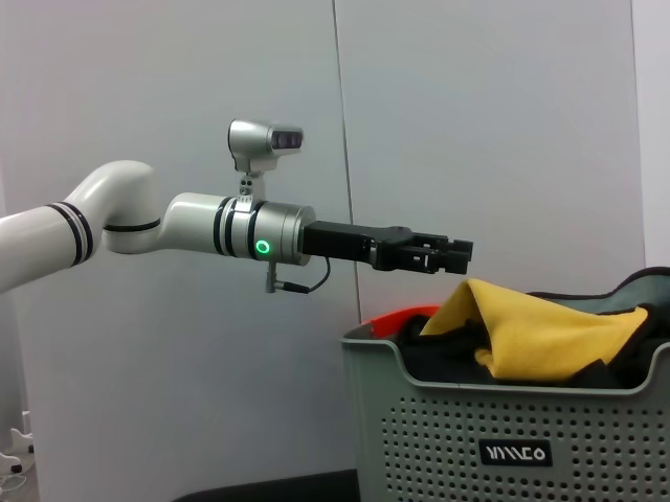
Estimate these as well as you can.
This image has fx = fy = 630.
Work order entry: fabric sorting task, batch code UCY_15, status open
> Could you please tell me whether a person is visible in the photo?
No, there is no person visible in the photo.
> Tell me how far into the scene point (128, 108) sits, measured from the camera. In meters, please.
Roughly 0.773 metres from the viewpoint.
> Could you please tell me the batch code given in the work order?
UCY_15
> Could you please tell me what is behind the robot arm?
A plain, pale wall
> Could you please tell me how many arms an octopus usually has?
Eight arms
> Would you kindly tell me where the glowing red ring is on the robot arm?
The glowing ring is actually green, and it is on the side of the arm near the gripper.
